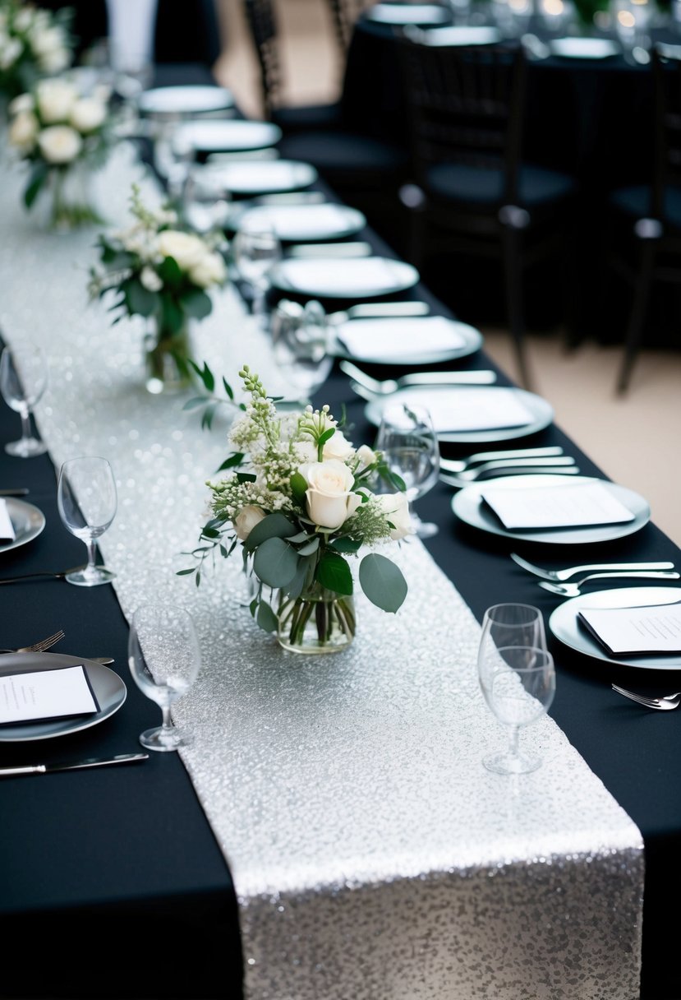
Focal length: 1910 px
Question: Real size comparison: the wine glass located at x=163, y=666 versus the printed menu card located at x=556, y=506. Which is bigger?
Answer: the printed menu card

Question: teleop here, will the wine glass located at x=163, y=666 fit between the pads at 0.1 m open? (yes/no)
Answer: yes

Question: The clear glass vase located at x=315, y=622 — how wide is it in reality?
Answer: 0.09 m

Question: How wide must the gripper open to fit around the white floral arrangement located at x=304, y=513?
Answer: 0.27 m

